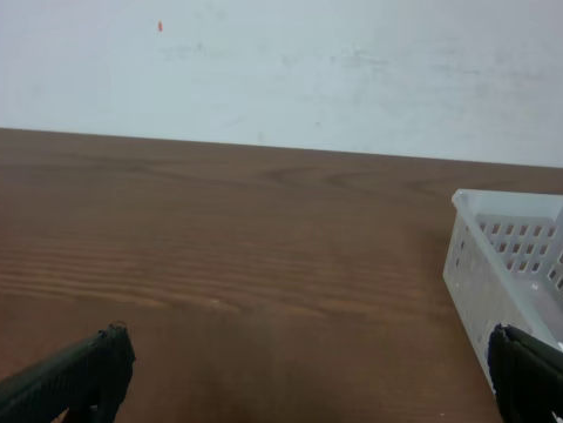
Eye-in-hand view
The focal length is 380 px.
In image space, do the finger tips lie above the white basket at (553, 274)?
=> No
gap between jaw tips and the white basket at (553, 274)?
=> Approximately 35.8cm
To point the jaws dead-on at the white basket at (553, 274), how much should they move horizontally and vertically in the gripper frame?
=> 23.6cm right; 14.1cm down
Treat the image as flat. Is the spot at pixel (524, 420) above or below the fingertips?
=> Below
